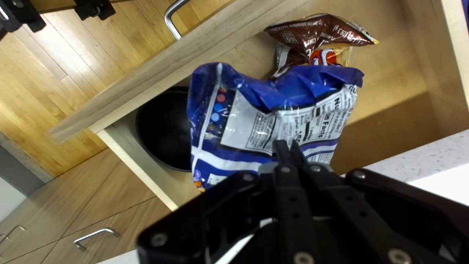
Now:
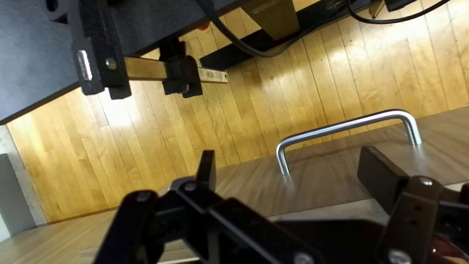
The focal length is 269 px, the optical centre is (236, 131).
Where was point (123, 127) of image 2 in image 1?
[82, 73]
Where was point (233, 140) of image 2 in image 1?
hidden
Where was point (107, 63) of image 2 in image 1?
[14, 3]
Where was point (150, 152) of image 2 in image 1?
hidden
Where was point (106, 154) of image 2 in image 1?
[78, 103]
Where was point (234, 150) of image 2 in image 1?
hidden
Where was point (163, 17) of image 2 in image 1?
out of view
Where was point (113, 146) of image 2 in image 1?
[81, 94]
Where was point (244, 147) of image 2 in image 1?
hidden
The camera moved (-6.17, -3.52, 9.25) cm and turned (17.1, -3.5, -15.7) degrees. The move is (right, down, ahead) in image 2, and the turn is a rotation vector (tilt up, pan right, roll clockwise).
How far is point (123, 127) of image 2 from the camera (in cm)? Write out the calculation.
Same point in image 1: (82, 73)
Lens distortion: small
Without the rotation = (82, 73) rotated by (-17.1, 3.5, 15.7) degrees = (118, 119)
Parallax in y = 119 − 127 = -8 px, too small to triangulate
Estimated depth ≈ 110.8 cm
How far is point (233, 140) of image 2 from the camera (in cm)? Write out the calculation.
Same point in image 1: hidden, so can't triangulate
Estimated depth ≈ 100.1 cm
